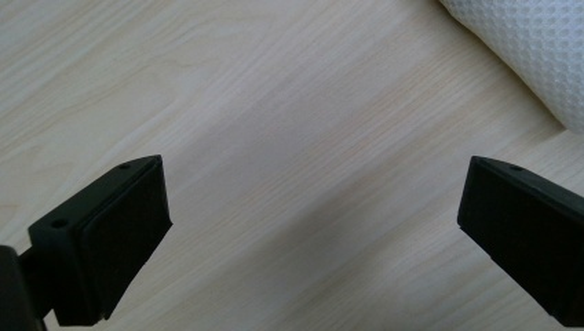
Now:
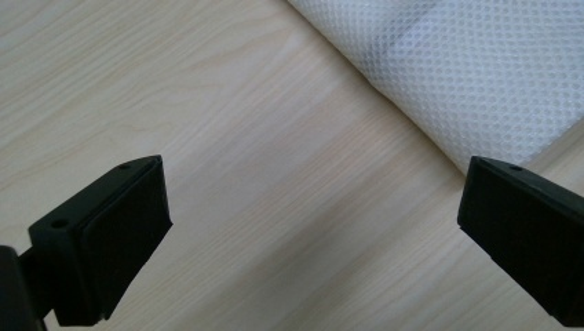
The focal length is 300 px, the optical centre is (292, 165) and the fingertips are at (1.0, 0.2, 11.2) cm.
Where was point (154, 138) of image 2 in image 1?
[201, 75]
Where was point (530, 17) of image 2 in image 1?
out of view
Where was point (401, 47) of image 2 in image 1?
out of view
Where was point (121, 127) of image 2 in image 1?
[166, 62]
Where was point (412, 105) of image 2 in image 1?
[499, 42]
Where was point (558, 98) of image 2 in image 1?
out of view
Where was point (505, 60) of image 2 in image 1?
out of view
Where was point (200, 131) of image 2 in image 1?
[250, 68]
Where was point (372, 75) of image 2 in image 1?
[452, 3]
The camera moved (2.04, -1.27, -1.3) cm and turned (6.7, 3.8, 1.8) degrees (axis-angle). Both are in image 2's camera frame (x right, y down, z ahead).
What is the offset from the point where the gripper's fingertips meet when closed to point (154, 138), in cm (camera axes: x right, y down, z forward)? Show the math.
Match in image 1: (201, 75)
Lens distortion: small
Without the rotation = (201, 75) rotated by (-6.7, -3.8, -1.8) degrees = (179, 114)
Shift in x = 179 − 154 = 25 px
Pixels from centre = 179 − 292 = -113 px
Depth = (focal length × move right − pixels from centre × move ahead) / shift = (300 × 2.04 − (-113) × (-1.3)) / 25 = (612 − 146.9) / 25 = 465.1 / 25 = 18.6 cm
Right of the camera = (x − centre x) × depth / focal length = (154 − 292) × 18.6 / 300 = -8.6 cm
Down from the camera = (y − centre y) × depth / focal length = (138 − 165) × 18.6 / 300 = -1.7 cm
From the fingertips = (right, down, depth) − fingertips = (-8.6, -1.7, 18.6) − (1.0, 0.2, 11.2) = (-9.6, -1.9, 7.4) cm
Is that point where the fingertips would close? no
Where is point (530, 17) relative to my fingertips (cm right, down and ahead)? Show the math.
Match in image 1: out of view, so can't triangulate
Estimated depth ≈ 15.6 cm
Right of the camera ≈ 12.5 cm
Down from the camera ≈ -7.8 cm
From the fingertips = (right, down, depth) − fingertips = (12.5, -7.8, 15.6) − (1.0, 0.2, 11.2) = (11.5, -8.0, 4.4) cm
Is that point where the fingertips would close? no
